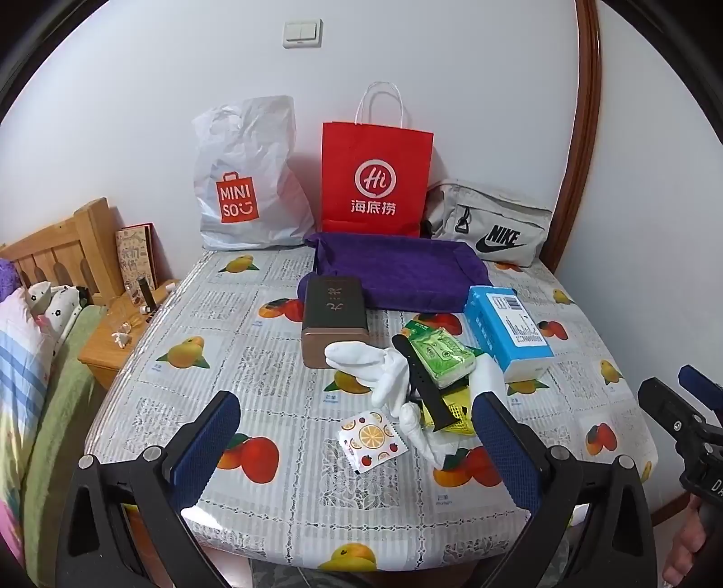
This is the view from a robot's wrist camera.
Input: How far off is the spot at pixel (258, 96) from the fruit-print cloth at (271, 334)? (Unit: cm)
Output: Around 57.2 centimeters
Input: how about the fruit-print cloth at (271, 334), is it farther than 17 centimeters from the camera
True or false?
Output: True
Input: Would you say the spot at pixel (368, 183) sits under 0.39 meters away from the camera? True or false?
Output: False
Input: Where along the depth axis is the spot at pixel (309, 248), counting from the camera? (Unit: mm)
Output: Around 586 millimeters
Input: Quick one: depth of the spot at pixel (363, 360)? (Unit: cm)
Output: Around 30.3 centimeters
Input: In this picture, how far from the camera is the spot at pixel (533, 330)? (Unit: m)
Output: Around 0.350 meters
